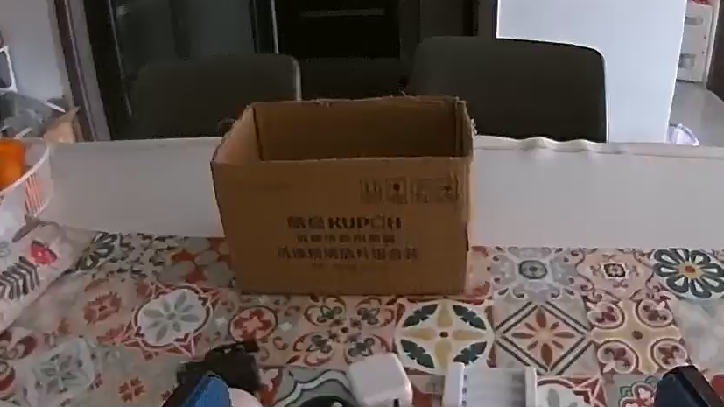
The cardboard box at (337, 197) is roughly 225 mm across.
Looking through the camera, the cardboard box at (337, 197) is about 456 mm away.
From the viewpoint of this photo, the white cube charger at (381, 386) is 394 mm away.
